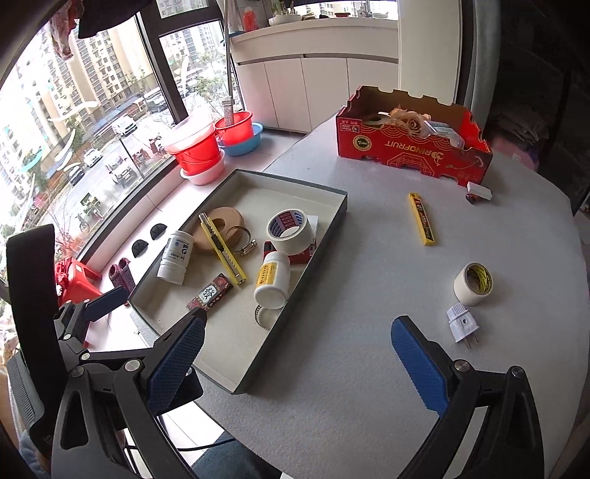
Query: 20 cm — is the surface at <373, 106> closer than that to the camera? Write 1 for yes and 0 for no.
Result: 0
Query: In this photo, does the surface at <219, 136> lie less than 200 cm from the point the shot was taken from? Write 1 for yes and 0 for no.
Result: 1
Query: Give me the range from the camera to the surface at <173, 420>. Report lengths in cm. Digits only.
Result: 60.5
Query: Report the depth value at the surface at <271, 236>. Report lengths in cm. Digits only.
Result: 26.1
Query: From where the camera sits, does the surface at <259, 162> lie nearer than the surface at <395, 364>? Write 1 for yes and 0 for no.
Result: 0
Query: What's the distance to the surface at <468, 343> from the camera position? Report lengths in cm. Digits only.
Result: 19.5
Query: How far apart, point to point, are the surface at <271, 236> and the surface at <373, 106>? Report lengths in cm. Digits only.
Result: 48.0
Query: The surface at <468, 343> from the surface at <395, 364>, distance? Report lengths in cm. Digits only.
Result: 9.8
